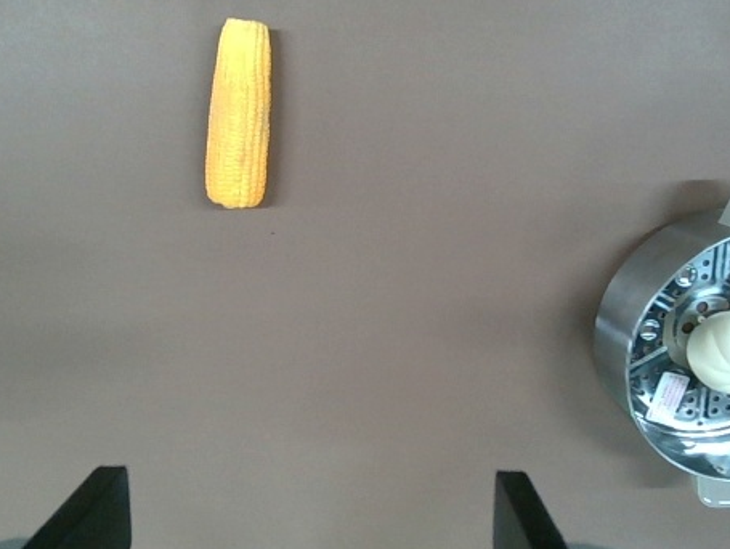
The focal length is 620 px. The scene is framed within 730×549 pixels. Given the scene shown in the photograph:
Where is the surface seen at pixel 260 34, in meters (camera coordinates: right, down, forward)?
(-0.085, -0.195, 0.498)

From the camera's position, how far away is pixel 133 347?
0.604m

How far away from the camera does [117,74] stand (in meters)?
0.529

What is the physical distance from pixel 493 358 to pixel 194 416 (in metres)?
0.304

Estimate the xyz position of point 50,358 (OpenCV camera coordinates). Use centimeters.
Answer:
(-30.9, 8.3, 60.6)

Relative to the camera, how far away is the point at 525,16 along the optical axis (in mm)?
522

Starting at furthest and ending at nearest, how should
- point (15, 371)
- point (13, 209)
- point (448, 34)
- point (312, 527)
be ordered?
1. point (312, 527)
2. point (15, 371)
3. point (13, 209)
4. point (448, 34)

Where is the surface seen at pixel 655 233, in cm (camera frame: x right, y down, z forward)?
(27.0, -3.8, 57.7)

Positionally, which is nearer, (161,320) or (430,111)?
(430,111)

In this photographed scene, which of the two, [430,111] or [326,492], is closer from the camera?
[430,111]

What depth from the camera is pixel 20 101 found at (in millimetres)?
534

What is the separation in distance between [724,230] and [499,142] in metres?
0.198

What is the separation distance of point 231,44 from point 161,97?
8.7 cm

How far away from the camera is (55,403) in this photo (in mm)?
620

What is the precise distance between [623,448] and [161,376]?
476 mm

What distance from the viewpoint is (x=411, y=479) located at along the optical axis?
0.652 meters

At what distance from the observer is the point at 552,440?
25.25 inches

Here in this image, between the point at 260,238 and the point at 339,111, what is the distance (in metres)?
0.136

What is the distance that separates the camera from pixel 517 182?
0.563 meters

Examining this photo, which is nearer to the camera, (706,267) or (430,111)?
(430,111)

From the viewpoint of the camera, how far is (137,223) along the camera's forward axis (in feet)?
1.864

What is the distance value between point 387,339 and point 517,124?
0.233 meters

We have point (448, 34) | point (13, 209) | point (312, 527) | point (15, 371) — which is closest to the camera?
point (448, 34)
